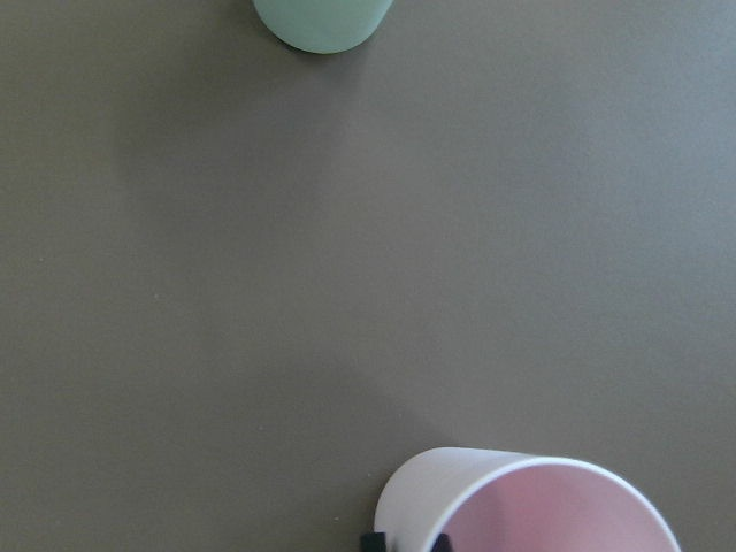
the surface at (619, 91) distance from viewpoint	10 in.
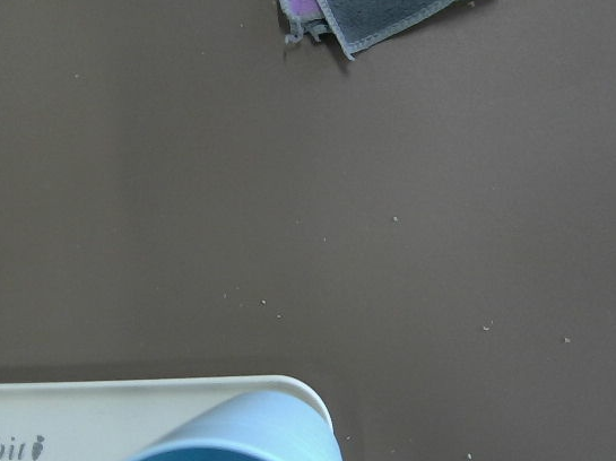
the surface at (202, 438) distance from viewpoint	7 in.
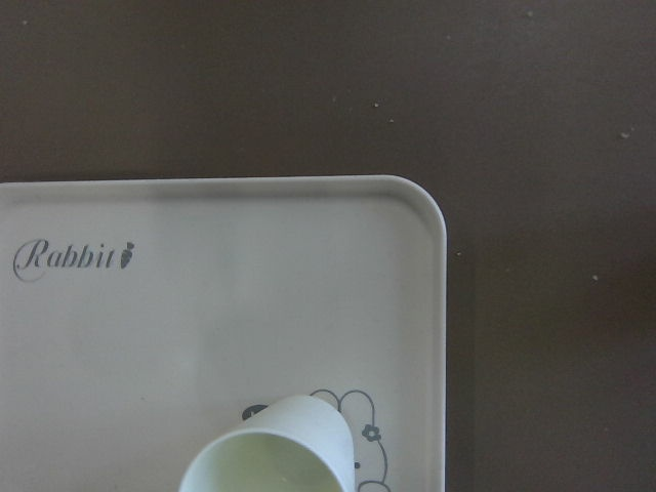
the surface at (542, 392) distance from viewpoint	10 in.
